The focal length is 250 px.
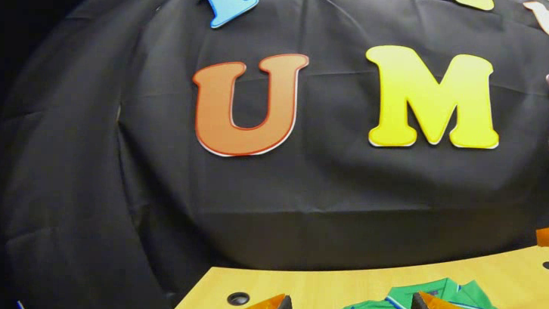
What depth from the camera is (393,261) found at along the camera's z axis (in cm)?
48.2

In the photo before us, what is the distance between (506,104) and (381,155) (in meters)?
0.394

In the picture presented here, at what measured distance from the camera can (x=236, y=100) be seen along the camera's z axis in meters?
0.595

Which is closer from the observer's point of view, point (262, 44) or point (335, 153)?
point (335, 153)

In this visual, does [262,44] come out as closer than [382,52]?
No

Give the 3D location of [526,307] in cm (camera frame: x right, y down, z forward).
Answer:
(43.1, 29.7, 15.9)

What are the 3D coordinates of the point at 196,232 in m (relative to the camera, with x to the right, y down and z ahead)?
(-0.226, 0.223, 0.615)

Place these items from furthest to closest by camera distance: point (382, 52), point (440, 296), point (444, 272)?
point (382, 52) > point (444, 272) > point (440, 296)

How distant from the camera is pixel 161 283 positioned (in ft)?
2.016

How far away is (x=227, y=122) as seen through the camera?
0.595 meters

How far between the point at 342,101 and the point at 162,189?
0.526 m

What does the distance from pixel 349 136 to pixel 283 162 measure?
162mm

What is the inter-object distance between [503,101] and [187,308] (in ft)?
3.115

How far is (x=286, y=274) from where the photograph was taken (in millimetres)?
523

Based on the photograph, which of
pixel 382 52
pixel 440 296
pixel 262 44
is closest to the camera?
pixel 440 296

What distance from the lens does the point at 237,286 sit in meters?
0.485

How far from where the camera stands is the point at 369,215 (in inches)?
19.39

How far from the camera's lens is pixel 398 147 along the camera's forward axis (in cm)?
48.6

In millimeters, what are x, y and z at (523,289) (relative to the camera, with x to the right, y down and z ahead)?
(479, 291, 207)

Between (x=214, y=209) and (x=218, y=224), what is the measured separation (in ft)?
0.142

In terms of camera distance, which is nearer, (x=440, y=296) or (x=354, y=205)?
(x=440, y=296)

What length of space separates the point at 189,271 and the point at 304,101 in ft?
2.058

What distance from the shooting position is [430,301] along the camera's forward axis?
8.8 centimetres
